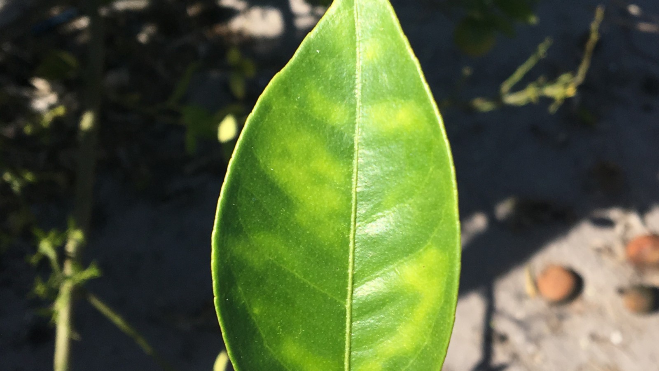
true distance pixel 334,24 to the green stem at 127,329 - 28.7 cm
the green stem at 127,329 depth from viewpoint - 46.3 cm
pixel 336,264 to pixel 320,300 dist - 1.5 cm
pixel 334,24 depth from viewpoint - 25.6 cm
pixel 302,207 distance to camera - 27.3 cm
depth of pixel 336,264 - 27.6 cm
